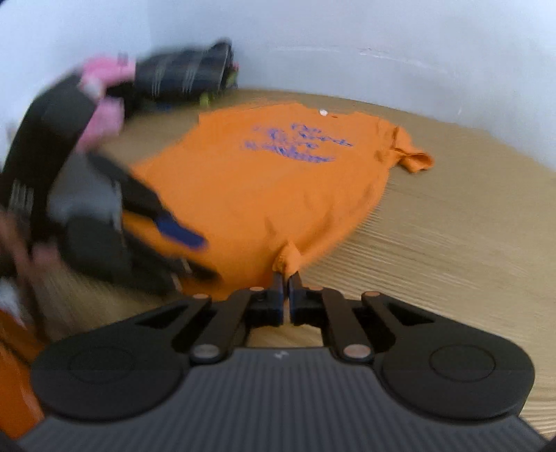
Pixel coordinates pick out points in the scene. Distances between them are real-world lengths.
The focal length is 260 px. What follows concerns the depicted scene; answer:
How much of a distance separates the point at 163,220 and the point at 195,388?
0.596ft

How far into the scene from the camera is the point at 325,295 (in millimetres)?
95

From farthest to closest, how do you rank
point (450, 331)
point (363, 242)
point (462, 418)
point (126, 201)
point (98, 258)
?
point (363, 242)
point (126, 201)
point (98, 258)
point (450, 331)
point (462, 418)

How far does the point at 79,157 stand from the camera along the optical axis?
138mm

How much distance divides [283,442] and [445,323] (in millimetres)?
56

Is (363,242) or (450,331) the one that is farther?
(363,242)

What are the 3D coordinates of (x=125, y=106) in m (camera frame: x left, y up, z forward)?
(0.467, 0.384, 0.595)

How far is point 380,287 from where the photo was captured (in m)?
0.228

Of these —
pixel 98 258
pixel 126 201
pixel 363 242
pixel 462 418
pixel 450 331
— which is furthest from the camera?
pixel 363 242

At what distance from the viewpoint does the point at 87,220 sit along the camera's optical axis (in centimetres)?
12.2

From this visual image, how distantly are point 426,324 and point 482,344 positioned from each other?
0.74 inches

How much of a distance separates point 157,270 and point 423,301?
0.224 m

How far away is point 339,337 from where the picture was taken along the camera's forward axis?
0.064 meters

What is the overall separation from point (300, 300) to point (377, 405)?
0.062 m

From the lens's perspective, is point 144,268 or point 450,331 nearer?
point 450,331

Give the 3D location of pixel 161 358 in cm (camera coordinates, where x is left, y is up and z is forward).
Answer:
(2.8, -2.8, 5.0)

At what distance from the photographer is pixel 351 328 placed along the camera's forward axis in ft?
0.224

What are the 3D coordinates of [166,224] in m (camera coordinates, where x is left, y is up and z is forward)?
(0.098, 0.009, 0.202)

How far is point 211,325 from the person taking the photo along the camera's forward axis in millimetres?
69

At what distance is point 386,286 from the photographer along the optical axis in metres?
0.228

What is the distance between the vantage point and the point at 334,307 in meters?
0.084

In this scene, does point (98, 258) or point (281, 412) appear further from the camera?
point (98, 258)

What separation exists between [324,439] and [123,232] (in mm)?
156
